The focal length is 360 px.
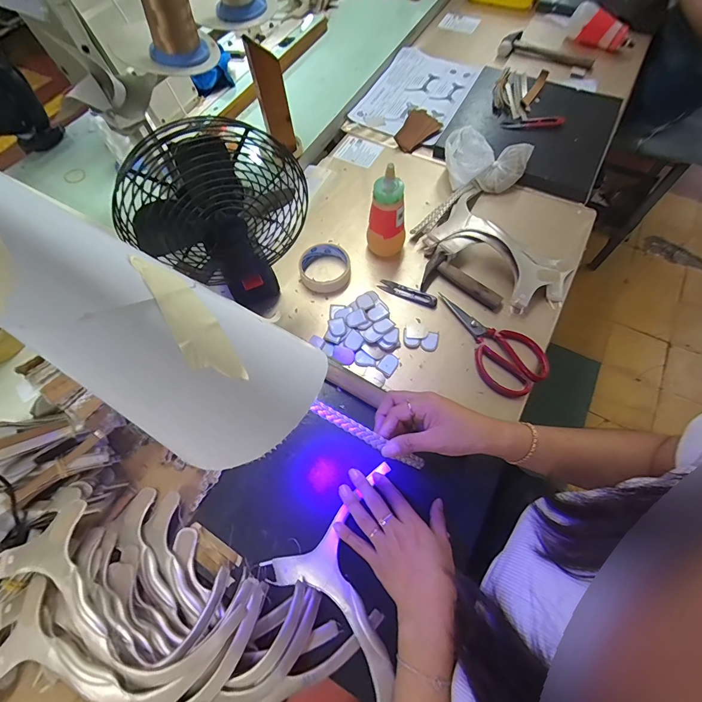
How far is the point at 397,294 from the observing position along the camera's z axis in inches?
23.35

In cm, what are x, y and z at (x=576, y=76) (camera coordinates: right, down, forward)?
(50.6, -61.8, 80.4)

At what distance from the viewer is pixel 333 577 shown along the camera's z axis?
402mm

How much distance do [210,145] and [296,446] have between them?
1.169 feet

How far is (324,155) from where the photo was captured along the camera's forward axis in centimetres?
74.9

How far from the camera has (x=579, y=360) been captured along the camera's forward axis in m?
1.288

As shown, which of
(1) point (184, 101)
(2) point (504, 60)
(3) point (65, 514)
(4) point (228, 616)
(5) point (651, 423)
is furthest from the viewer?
(5) point (651, 423)

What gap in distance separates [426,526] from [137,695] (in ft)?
1.025

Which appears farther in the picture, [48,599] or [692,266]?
[692,266]

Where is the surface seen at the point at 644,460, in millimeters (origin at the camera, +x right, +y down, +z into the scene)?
(297, 111, 362)

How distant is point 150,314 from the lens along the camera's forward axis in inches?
5.70

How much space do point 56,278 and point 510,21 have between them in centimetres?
124.3

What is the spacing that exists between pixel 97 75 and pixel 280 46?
26.32 inches

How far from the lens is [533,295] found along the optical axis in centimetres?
56.5

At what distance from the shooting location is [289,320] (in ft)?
1.897

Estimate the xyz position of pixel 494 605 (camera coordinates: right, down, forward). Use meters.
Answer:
(0.112, 0.198, 0.279)

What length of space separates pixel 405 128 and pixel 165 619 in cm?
88.7

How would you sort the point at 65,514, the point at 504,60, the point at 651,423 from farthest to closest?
the point at 651,423 → the point at 504,60 → the point at 65,514

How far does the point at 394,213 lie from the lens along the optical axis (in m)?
0.539

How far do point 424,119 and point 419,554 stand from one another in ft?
2.697

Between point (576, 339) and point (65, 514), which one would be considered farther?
point (576, 339)

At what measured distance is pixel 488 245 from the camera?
57.9 cm
